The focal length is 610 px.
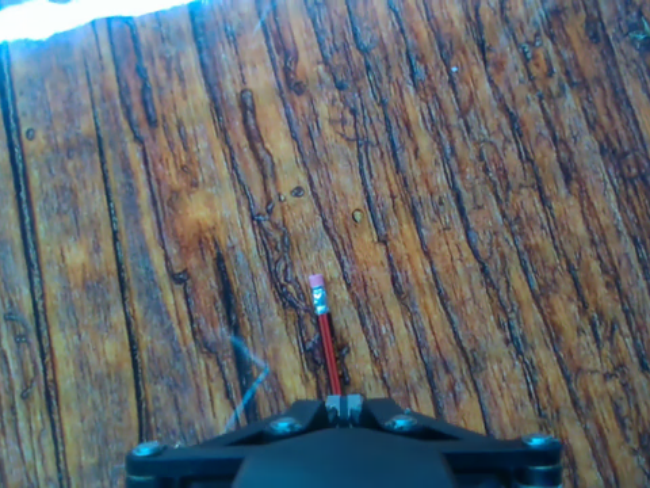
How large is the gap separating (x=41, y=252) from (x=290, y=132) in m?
0.140

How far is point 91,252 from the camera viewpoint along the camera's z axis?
31.9cm

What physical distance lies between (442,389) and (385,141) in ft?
0.426

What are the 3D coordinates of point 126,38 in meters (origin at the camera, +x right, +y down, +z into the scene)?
(-0.104, -0.108, 0.327)

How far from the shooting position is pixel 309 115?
1.047ft

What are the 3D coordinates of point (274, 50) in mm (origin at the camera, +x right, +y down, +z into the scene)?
(-27, -101, 323)

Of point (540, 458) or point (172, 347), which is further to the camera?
point (172, 347)

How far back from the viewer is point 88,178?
0.322 metres

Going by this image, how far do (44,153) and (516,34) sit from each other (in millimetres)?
254

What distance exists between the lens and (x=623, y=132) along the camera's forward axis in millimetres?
312

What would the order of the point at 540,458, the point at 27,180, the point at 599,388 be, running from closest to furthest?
the point at 540,458 < the point at 599,388 < the point at 27,180

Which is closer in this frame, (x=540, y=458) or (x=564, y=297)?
(x=540, y=458)

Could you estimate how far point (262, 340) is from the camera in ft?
1.022

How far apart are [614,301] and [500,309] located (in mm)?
58

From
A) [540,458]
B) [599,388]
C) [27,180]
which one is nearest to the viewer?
[540,458]

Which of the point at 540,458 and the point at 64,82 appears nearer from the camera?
the point at 540,458

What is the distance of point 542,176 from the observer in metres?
0.311

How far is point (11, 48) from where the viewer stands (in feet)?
1.081

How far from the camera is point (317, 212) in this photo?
315 millimetres

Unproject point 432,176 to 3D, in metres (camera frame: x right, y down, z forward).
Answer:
(0.056, -0.035, 0.314)

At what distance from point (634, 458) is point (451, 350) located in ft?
0.341

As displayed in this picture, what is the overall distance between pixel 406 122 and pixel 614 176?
111mm

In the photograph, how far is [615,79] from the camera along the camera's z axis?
31.4cm
